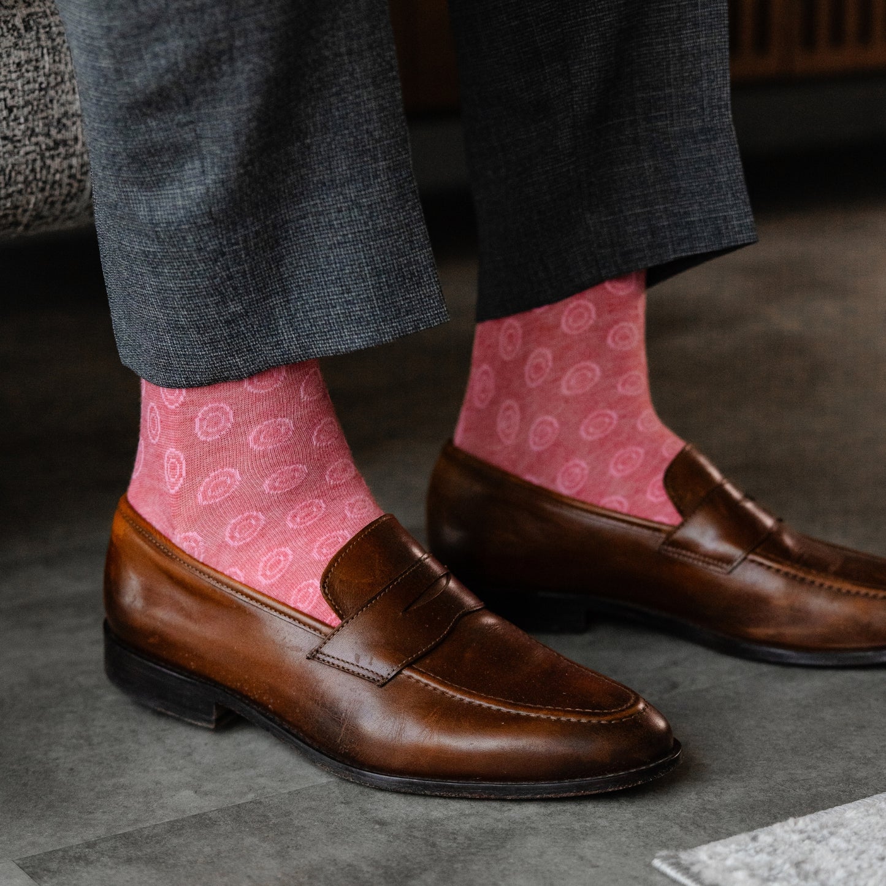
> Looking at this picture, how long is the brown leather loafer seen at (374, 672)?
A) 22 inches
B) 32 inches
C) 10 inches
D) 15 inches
C
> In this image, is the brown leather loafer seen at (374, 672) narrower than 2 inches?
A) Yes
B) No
B
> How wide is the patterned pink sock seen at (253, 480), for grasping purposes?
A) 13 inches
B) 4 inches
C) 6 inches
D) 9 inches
B
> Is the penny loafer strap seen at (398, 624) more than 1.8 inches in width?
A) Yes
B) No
B
